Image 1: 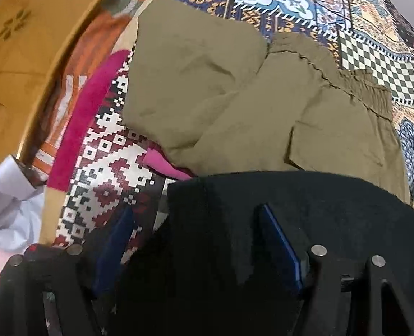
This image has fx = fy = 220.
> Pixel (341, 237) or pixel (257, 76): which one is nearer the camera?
pixel (341, 237)
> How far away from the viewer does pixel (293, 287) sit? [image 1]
6.6 cm
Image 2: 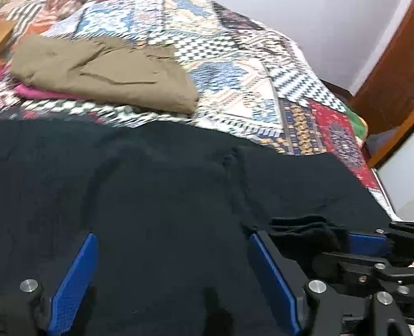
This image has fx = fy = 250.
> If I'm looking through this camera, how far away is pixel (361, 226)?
24.9 cm
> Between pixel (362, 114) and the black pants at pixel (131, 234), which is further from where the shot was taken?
pixel (362, 114)
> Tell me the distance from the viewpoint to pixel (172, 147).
24.8 cm
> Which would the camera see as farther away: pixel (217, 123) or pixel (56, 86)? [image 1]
pixel (56, 86)
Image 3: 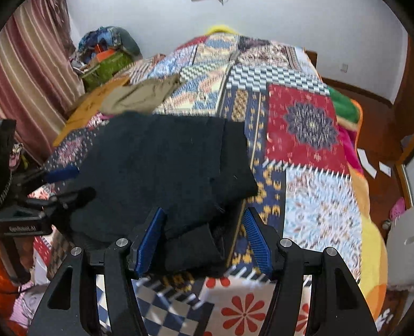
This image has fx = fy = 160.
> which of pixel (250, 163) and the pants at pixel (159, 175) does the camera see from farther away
pixel (250, 163)
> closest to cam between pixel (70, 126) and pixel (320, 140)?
pixel (320, 140)
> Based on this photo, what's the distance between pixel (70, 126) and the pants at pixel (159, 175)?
86.5 cm
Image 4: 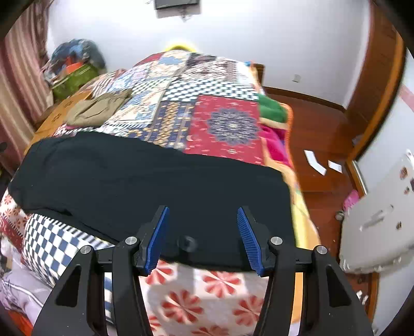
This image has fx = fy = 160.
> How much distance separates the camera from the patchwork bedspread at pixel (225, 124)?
35.0 cm
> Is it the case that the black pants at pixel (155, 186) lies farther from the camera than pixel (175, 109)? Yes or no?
no
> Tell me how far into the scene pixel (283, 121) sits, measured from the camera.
38.6 cm
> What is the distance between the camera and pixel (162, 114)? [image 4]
35.6 cm
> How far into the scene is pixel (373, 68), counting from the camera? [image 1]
26.8 cm
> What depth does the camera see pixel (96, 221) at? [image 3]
12.3 cm
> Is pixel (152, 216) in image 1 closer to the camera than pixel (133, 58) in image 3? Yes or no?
yes
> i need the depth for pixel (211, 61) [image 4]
56.6 cm
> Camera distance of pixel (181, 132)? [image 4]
33.0 cm
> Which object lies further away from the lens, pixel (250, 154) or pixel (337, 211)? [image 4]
pixel (337, 211)
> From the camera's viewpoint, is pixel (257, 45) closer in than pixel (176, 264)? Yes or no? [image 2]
no
